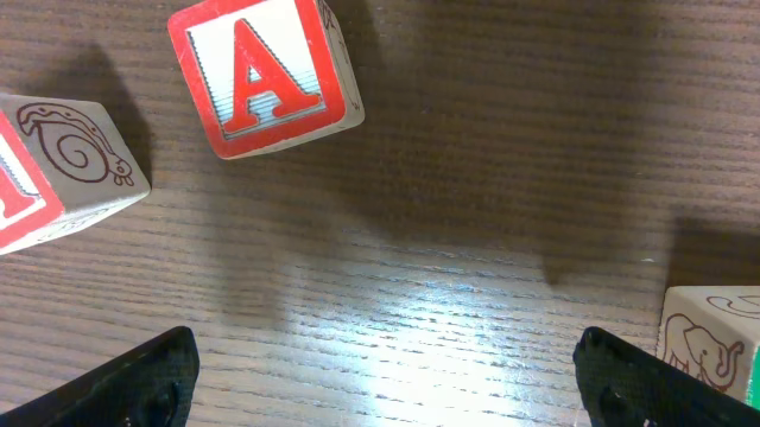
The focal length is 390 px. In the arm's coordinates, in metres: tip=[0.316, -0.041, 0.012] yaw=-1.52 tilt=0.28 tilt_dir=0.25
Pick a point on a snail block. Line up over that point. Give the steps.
Snail block: pixel (73, 178)
Where the gripper would land: (383, 310)
Offset right in the picture ≈ -0.073 m
Offset up in the picture ≈ 0.042 m
Picture right, in the arm's axes = (cos(yaw), sin(yaw)) = (cos(-1.52), sin(-1.52)) = (0.051, -0.999)
Picture up, in the arm's axes = (-sin(yaw), cos(yaw)) = (0.999, 0.051)
Move = offset right × picture right + offset up × picture up = -0.073 × (0.051, -0.999) + 0.042 × (0.999, 0.051) = (0.038, 0.075) m
New position = tip + move = (0.316, -0.041) + (0.038, 0.075) = (0.354, 0.034) m
Length of the move = √(0.038² + 0.075²) = 0.084 m
Lined up before the move (within 0.02 m)? 0.084 ≥ 0.02, so no
